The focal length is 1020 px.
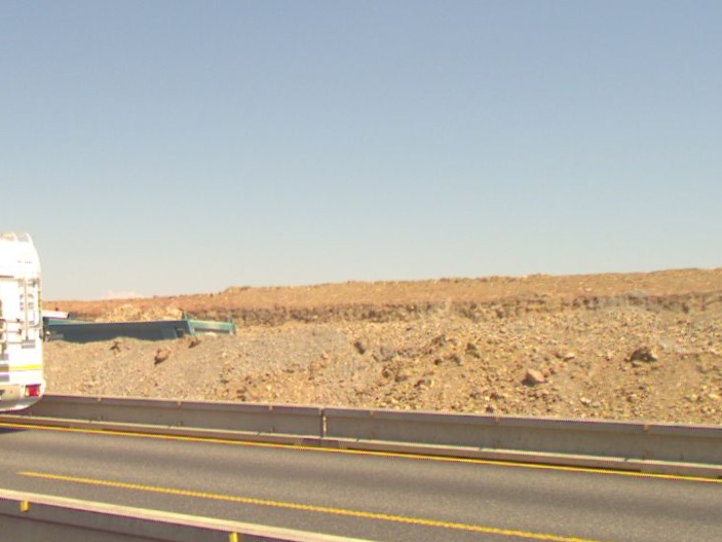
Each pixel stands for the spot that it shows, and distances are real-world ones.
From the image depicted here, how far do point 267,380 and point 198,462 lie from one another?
860 cm

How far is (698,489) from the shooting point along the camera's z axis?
10050 millimetres

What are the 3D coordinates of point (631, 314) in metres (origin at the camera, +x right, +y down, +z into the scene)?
(9.31, 1.55, 39.99)

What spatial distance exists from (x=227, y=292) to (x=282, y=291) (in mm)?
3305

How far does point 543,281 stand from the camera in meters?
43.6

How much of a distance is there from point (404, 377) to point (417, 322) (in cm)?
2477

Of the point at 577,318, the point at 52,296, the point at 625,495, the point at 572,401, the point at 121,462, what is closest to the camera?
the point at 625,495

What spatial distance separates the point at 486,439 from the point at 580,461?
1053mm

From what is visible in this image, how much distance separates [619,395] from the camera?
17.3 metres

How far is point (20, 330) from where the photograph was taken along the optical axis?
12.3m

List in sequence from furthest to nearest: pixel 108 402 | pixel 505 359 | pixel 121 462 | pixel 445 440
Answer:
pixel 505 359
pixel 108 402
pixel 445 440
pixel 121 462

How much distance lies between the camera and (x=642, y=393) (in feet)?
56.2

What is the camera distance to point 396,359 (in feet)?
66.5

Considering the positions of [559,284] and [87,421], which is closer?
[87,421]

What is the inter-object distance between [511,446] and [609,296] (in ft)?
98.7

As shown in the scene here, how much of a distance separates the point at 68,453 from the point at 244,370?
8.76m

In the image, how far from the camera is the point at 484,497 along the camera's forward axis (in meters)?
9.26

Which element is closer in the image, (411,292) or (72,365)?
(72,365)

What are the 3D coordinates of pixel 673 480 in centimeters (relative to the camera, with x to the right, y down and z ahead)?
(283, 193, 1051)

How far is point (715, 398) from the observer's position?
54.3ft

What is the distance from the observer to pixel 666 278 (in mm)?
41432

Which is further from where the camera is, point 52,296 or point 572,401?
point 572,401

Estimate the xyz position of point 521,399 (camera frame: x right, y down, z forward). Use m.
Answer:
(2.49, 2.04, 17.63)
